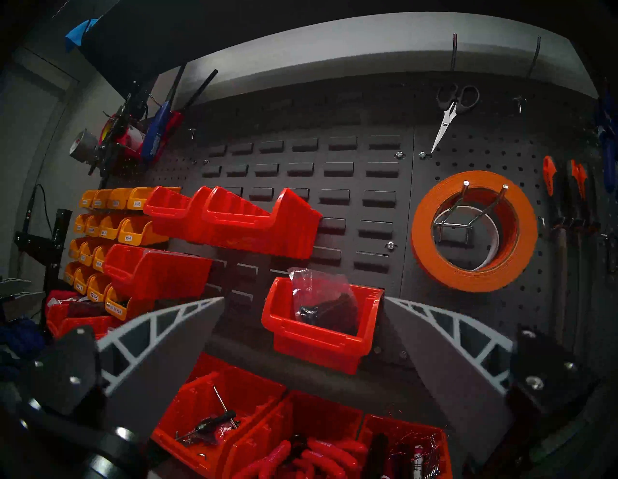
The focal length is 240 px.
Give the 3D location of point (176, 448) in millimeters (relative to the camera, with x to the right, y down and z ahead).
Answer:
(-139, 227, 203)

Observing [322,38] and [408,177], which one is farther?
[322,38]

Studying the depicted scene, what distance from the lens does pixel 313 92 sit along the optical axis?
45.9cm

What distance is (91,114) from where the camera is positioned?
1229mm

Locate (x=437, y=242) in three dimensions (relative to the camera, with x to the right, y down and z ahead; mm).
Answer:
(191, 8, 326)

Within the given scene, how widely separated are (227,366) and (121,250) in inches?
10.39

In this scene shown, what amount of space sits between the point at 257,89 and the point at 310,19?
0.261 metres

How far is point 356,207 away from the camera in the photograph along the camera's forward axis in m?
0.380

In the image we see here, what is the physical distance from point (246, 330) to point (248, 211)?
0.212 meters

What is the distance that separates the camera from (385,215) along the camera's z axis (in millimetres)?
361

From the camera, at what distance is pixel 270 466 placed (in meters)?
0.174

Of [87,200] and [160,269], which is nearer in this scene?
[160,269]

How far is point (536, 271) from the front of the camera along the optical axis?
268 millimetres

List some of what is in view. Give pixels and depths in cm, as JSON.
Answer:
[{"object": "orange tape roll", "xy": [472, 230], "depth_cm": 31.1}]

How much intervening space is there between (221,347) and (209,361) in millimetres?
42

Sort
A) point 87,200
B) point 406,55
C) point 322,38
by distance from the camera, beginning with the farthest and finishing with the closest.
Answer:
1. point 322,38
2. point 87,200
3. point 406,55

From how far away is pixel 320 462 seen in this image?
0.186 metres

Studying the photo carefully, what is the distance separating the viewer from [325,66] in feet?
1.998
